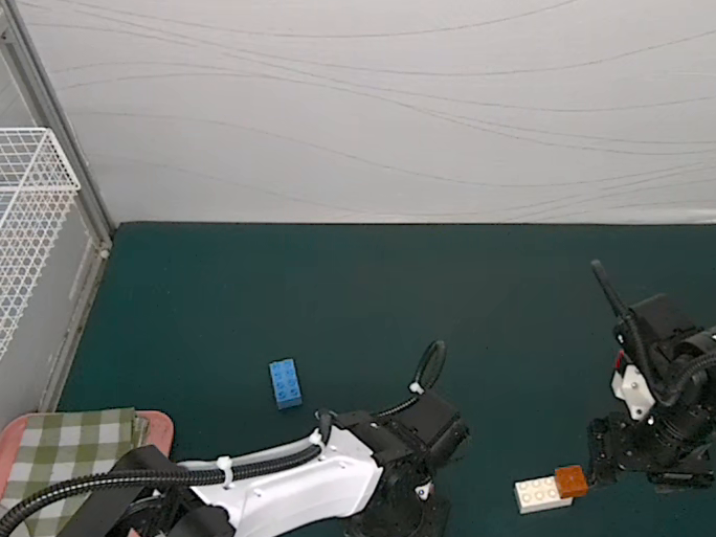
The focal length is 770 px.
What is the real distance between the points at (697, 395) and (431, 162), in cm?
67.2
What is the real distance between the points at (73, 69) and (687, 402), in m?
0.90
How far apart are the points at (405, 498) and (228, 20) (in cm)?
67.0
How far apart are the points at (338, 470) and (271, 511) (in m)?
0.09
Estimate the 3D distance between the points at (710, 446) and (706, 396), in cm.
9.4
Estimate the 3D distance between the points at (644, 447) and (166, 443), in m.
0.59
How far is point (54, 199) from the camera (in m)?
0.78
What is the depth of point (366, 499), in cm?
63.9
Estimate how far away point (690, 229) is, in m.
1.26
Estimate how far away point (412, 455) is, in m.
0.67
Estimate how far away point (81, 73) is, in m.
1.05
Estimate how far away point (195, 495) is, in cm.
49.6
